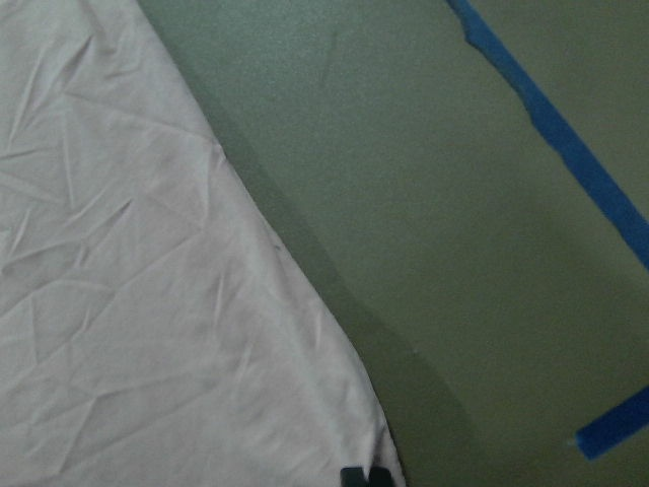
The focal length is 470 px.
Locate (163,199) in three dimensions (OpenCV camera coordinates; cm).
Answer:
(-6.5, -1.7, 18.9)

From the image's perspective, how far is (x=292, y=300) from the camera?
174 millimetres

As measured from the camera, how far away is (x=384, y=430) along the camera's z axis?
162mm

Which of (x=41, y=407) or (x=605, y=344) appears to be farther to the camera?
(x=41, y=407)

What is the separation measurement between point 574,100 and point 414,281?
0.090 metres

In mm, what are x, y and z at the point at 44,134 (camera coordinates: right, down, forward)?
(-121, -46, 200)

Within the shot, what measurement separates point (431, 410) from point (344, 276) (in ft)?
0.186

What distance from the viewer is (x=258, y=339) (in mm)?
175

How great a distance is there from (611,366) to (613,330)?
0.012 m

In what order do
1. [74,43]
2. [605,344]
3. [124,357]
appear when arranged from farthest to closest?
[74,43]
[124,357]
[605,344]

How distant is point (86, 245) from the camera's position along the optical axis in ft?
0.626

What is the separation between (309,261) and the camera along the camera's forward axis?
7.05 inches

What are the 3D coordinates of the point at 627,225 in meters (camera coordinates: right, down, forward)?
(0.106, -0.006, 0.165)

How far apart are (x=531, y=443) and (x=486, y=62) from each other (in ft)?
0.460

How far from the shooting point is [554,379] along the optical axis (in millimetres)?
162

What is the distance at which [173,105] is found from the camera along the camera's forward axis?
0.637 feet

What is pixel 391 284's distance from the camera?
17.4 cm

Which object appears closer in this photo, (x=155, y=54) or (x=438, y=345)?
(x=438, y=345)

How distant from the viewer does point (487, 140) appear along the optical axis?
176 mm

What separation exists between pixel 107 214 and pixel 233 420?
0.316 feet

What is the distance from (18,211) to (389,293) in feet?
0.519

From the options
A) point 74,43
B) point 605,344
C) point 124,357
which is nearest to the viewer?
point 605,344
